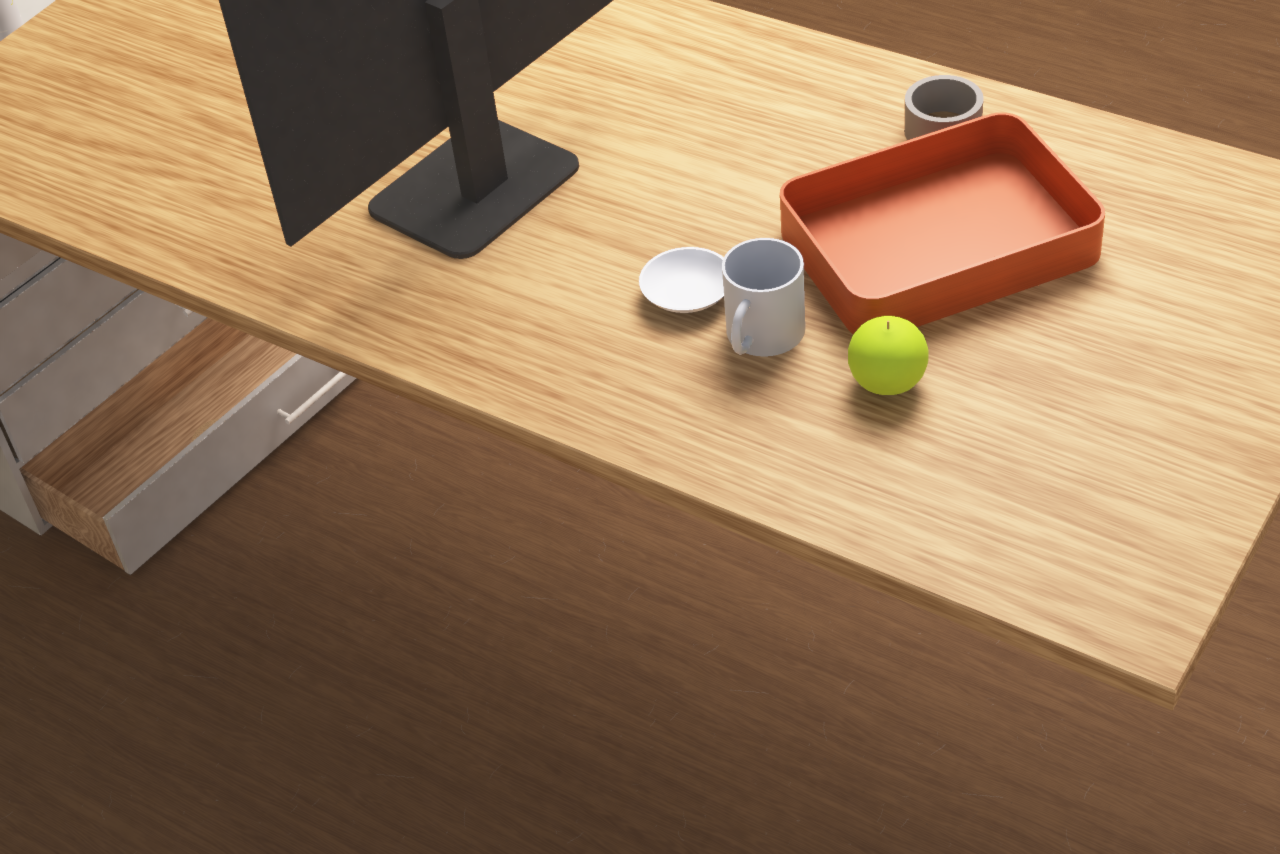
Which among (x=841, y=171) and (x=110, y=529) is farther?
(x=110, y=529)

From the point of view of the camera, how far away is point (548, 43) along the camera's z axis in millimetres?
2358

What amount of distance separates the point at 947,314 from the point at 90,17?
128.8cm

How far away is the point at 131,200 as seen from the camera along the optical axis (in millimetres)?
2408

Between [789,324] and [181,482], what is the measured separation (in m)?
1.387

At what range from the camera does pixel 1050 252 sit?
214.1 cm

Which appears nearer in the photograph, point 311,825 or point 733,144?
point 733,144

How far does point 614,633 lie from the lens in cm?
299.7

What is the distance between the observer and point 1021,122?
227.6 centimetres

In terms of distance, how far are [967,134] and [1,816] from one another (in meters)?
1.674

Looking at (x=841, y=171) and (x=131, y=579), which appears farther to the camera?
(x=131, y=579)

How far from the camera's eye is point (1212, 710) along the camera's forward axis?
2810 mm

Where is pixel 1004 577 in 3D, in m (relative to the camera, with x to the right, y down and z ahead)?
(0.346, 0.143, 1.888)

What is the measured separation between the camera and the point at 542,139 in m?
2.408

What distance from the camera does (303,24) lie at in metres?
2.023

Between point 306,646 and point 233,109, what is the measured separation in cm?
89.5

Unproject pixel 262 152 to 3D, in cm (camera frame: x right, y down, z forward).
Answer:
(-39.1, -28.5, 205.9)
